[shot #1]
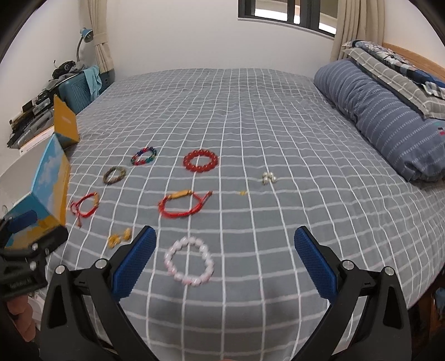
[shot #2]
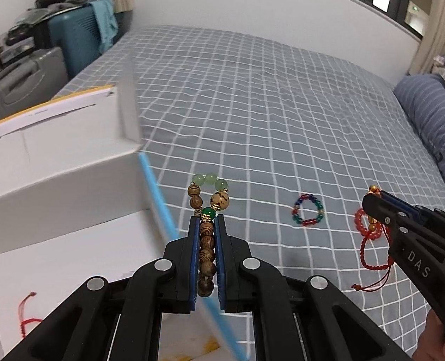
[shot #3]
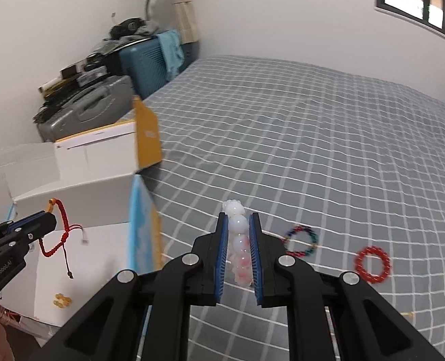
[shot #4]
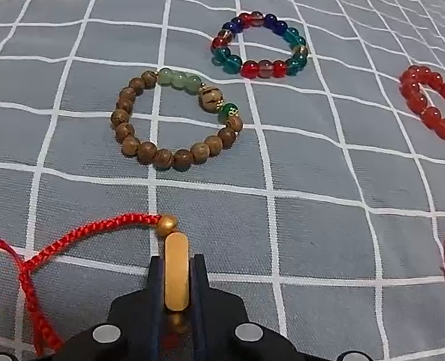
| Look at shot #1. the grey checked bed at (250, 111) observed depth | 601 mm |
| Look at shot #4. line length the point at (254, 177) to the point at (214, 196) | 20 mm |
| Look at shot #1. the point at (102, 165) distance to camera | 353 mm |
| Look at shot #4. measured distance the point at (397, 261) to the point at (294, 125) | 84 mm |
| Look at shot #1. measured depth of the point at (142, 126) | 498 mm |
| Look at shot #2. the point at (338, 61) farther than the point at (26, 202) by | 705 mm |
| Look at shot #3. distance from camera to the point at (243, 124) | 627 mm |
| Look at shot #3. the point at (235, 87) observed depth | 832 mm |
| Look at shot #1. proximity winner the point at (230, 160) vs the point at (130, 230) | the point at (130, 230) |
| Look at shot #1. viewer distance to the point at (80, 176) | 318 mm |
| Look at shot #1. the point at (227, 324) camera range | 150 mm |
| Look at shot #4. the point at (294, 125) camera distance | 173 mm |
